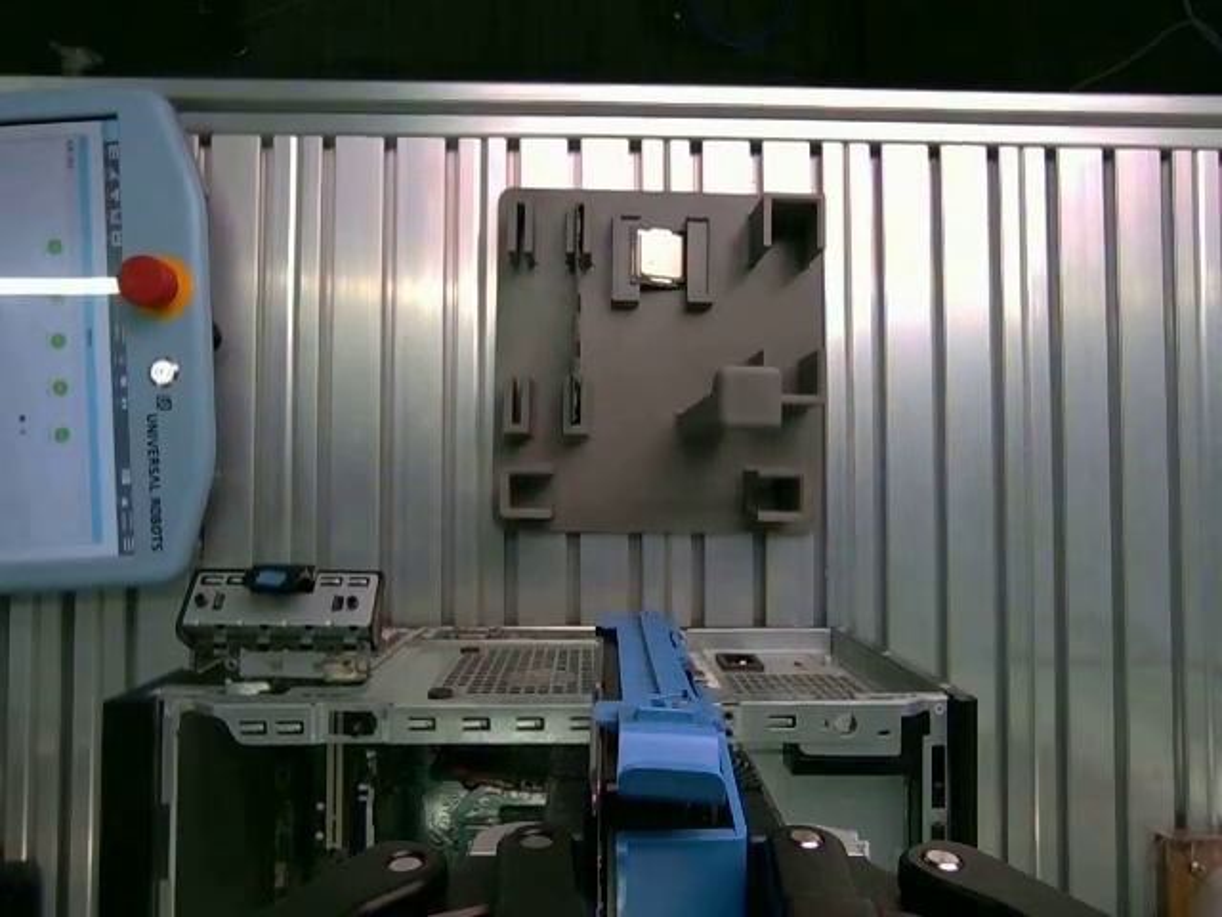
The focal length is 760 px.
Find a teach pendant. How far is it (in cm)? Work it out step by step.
Location: (86, 344)
Endpoints: (107, 88), (107, 585)
Size in pixels = 585 − 88 = 497 px
Actual size ≈ 29.2 cm
Distance from the camera = focal length × actual size / size in pixels = 760 × 29.2 / 497 = 44.7 cm
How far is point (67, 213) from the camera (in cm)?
44.1
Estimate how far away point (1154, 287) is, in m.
0.500
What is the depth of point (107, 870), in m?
0.299
